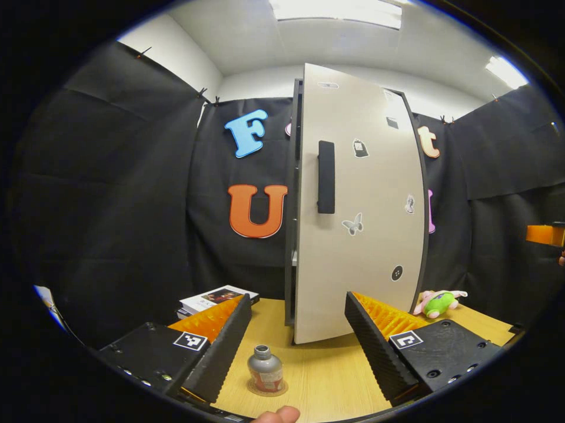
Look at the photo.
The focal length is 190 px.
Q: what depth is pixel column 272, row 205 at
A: 0.869 meters
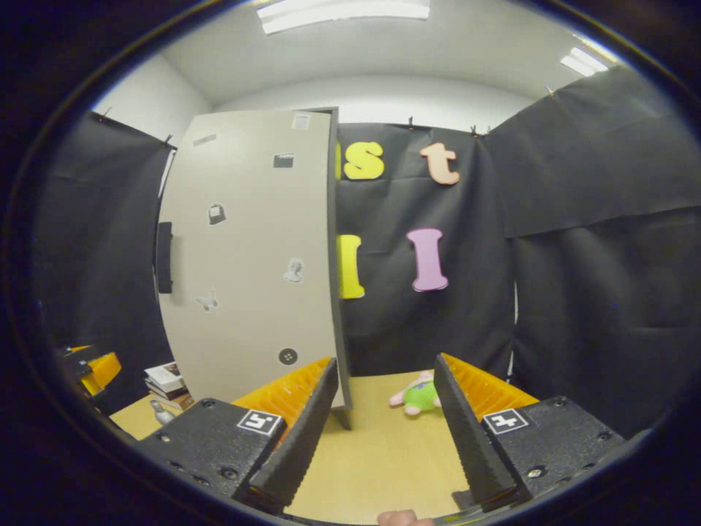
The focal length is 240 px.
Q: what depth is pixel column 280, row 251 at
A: 0.472 meters
